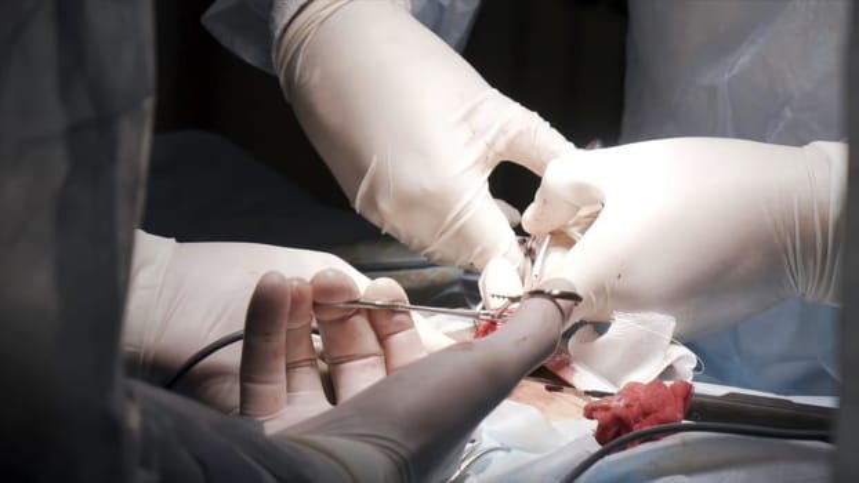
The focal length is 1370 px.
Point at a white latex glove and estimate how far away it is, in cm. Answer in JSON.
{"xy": [696, 227], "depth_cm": 69.2}
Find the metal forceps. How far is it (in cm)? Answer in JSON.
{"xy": [475, 312], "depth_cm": 66.6}
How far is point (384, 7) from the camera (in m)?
0.813
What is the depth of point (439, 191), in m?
0.764
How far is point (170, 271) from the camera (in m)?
0.691
